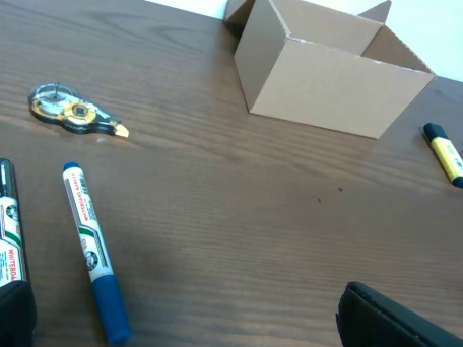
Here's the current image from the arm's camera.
is the gripper right of the box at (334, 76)
Return JSON.
Answer: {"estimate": false}
what sideways move puts the gripper in line with the blue marker at (113, 315) (centimetres)? Round it. Return JSON. Use signs: + is right.
Answer: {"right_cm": -4}
Along the gripper's pointing direction, how far is the fingertip plane from the blue marker at (113, 315) (centimetres)? Round it. Return JSON.
Answer: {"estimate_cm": 7}
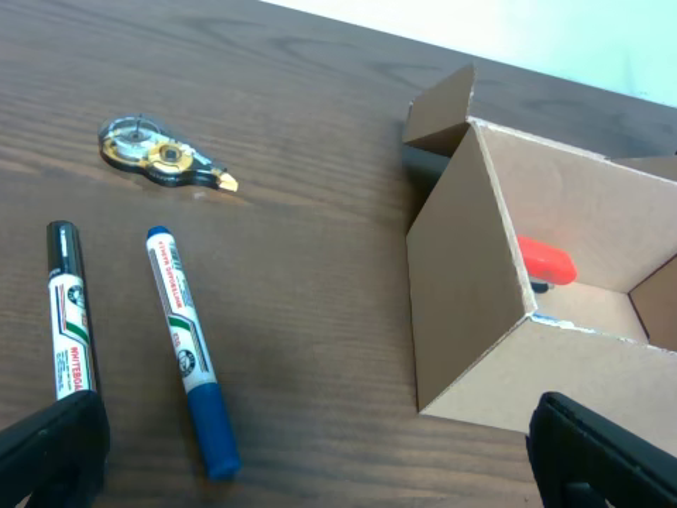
is the gripper right of the box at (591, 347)
Return JSON.
Answer: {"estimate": false}
what sideways move puts the gripper in line with the blue marker (centimetres)? Round it. Return JSON. Use signs: + is right.
Answer: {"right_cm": -6}
Along the gripper's pointing direction, how far is the fingertip plane from the box (centimetres)? Round it. Return JSON.
Answer: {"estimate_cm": 8}
